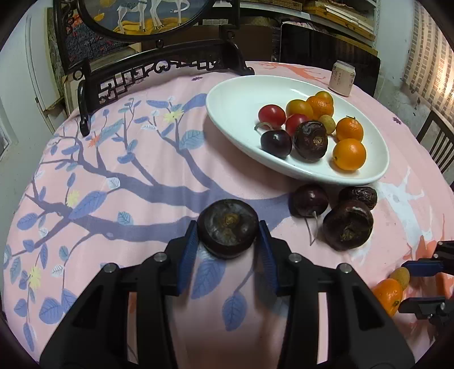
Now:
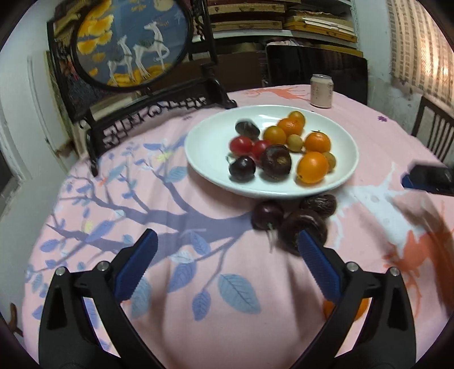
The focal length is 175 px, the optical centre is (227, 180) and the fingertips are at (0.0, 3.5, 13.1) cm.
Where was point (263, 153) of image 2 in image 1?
[298, 129]
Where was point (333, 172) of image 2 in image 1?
[364, 163]
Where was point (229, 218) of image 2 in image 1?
[262, 199]
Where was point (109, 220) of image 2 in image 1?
[100, 191]
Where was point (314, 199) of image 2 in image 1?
[362, 190]
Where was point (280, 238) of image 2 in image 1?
[323, 230]
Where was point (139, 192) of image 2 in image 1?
[140, 156]
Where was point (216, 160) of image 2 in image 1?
[242, 128]
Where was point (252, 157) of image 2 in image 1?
[287, 131]
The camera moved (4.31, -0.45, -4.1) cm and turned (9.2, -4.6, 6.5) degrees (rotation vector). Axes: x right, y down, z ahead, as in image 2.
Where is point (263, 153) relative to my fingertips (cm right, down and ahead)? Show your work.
Same point in image 1: (298, 129)
Lens distortion: too large to triangulate
Estimated depth: about 19.7 cm
Right of the camera: about 4.2 cm
Down from the camera: about -3.0 cm
Offset = (right, down, depth) - fingertips = (4.2, -3.0, 19.7) - (0.0, 3.5, 13.1) = (4.2, -6.5, 6.6) cm
Is that point where the fingertips would close? no
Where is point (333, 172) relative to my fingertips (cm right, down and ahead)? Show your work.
Same point in image 1: (364, 163)
Lens distortion: too large to triangulate
Estimated depth: about 19.8 cm
Right of the camera: about 14.0 cm
Down from the camera: about -1.0 cm
Offset = (right, down, depth) - fingertips = (14.0, -1.0, 19.8) - (0.0, 3.5, 13.1) = (14.0, -4.5, 6.7) cm
Is that point where the fingertips would close? no
